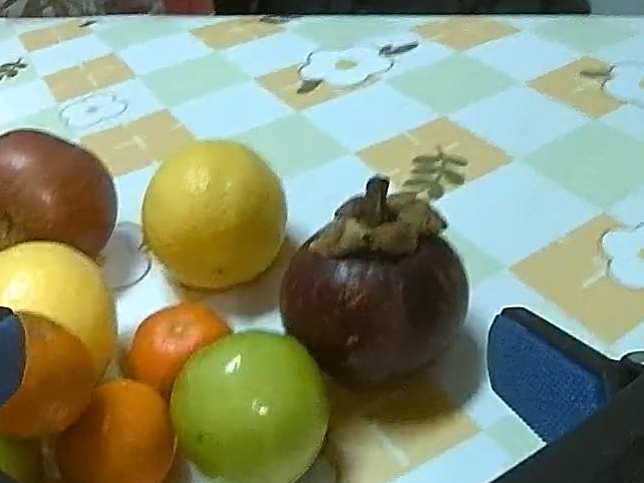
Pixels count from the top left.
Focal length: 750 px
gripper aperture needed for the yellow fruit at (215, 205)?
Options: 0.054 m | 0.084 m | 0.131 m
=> 0.054 m
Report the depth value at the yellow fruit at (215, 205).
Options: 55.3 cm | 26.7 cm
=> 26.7 cm
